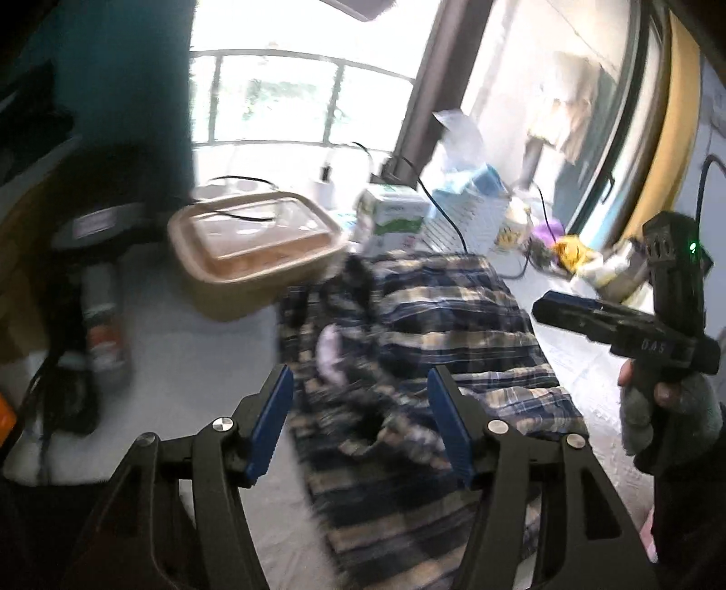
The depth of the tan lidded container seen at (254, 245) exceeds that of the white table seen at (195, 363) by 1.4 in.
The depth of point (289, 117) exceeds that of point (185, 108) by 52.3 in.
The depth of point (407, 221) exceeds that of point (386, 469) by 6.0 in.
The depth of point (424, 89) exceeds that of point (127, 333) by 6.6 in.
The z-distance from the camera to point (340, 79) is 55.4 in.
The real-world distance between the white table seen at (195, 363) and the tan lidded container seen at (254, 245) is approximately 4.6 in.
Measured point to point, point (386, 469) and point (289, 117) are 76.6 in apart.
